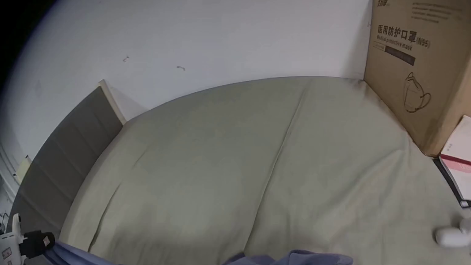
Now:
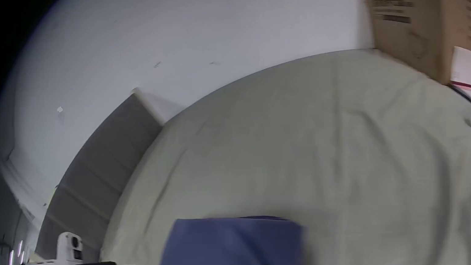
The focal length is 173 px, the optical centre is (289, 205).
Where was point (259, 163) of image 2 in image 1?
[163, 256]
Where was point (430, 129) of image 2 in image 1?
[372, 256]
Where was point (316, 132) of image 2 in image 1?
[224, 233]
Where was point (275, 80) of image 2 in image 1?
[228, 108]
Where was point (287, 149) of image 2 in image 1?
[190, 249]
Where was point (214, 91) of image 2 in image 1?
[176, 99]
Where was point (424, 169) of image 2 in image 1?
out of view
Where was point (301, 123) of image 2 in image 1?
[215, 209]
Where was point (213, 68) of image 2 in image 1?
[179, 73]
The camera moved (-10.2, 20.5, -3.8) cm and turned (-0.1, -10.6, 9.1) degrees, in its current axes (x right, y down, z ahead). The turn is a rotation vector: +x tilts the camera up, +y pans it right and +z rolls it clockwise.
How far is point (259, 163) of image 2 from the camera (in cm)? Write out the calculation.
In image 1: (163, 256)
Lens distortion: too large to triangulate
Depth ≈ 32.8 cm
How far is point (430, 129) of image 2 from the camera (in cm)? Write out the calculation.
In image 1: (372, 256)
Lens distortion: too large to triangulate
Depth ≈ 24.9 cm
